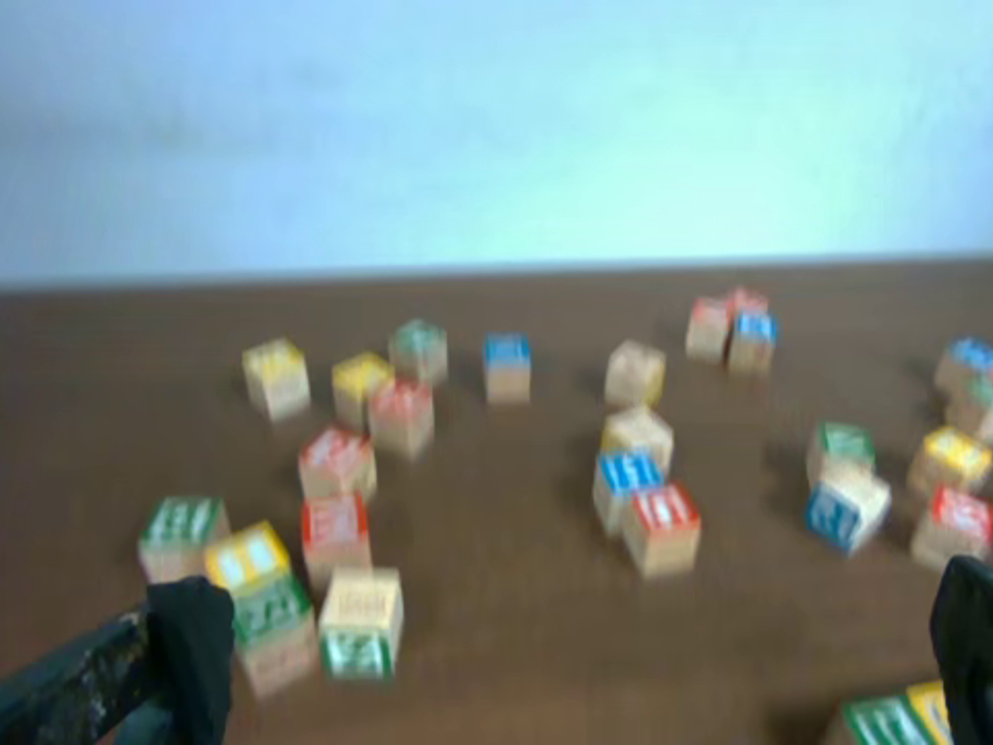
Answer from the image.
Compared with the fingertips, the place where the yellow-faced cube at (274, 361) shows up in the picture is higher.
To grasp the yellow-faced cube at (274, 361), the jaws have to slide left.
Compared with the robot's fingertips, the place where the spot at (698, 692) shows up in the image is lower.
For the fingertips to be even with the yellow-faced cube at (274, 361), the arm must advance 33cm.
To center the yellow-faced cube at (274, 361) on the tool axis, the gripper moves 19cm to the left and 11cm down.
